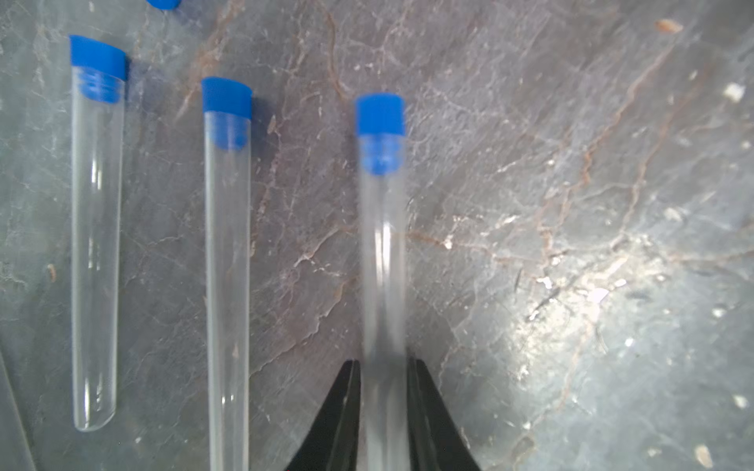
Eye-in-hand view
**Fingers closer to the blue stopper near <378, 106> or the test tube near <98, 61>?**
The blue stopper.

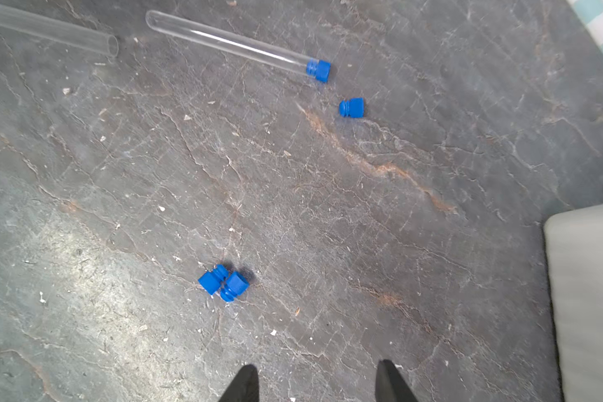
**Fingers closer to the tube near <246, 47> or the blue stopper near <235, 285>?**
The blue stopper.

